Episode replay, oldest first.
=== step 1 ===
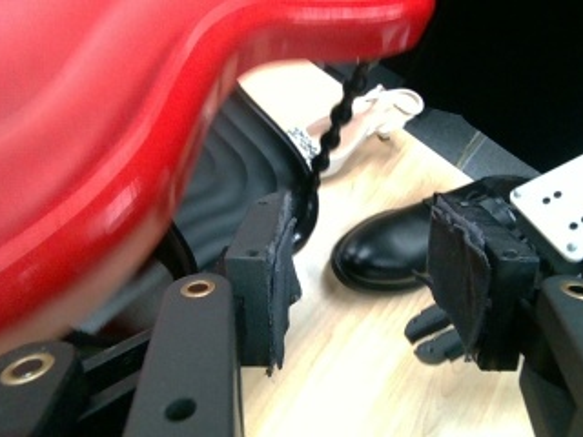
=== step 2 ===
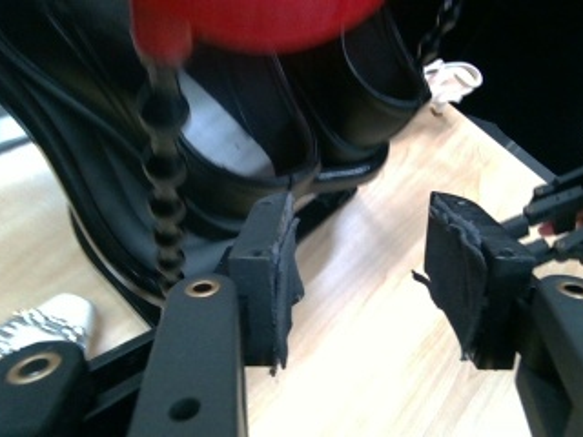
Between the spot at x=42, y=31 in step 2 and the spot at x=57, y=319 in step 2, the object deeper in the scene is the spot at x=57, y=319 in step 2.
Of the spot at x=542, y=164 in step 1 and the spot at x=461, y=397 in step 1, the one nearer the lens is the spot at x=461, y=397 in step 1.
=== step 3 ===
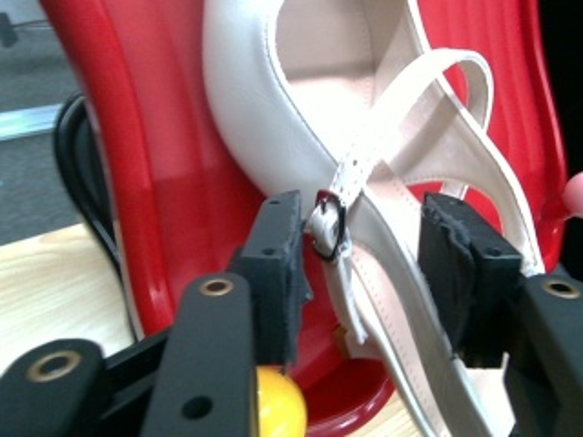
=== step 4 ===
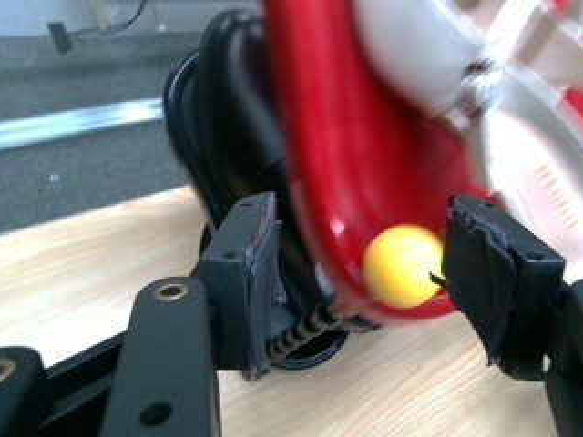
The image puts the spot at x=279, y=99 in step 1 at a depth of 57.9 centimeters.
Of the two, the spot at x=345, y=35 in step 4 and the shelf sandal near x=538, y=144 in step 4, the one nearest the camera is the shelf sandal near x=538, y=144 in step 4.
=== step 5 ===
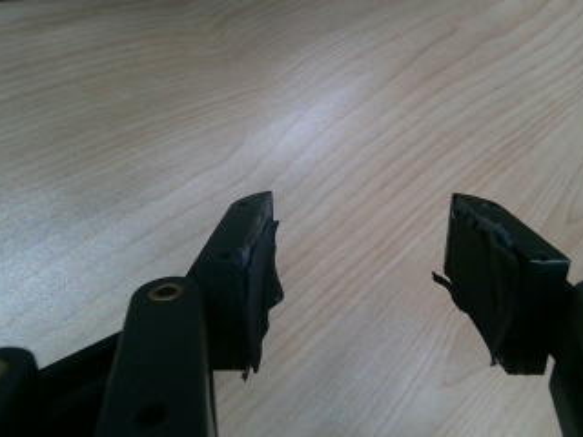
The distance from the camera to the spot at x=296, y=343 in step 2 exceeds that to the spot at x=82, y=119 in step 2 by 12.6 centimeters.
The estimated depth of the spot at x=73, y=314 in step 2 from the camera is 32.6 centimeters.
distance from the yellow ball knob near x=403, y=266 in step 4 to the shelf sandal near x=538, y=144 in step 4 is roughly 6.7 centimeters
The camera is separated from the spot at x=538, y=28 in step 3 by 24.4 centimeters.
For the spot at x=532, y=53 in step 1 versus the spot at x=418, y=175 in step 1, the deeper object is the spot at x=532, y=53 in step 1.
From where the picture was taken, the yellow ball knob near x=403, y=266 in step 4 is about 14.7 centimeters away.
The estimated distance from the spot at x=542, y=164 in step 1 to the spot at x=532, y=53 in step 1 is 38.9 centimeters.
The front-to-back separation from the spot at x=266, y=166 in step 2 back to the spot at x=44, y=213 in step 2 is 9.9 centimeters.
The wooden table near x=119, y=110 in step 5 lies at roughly 14.6 centimeters from the camera.
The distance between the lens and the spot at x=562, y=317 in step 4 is 6.8 centimeters.
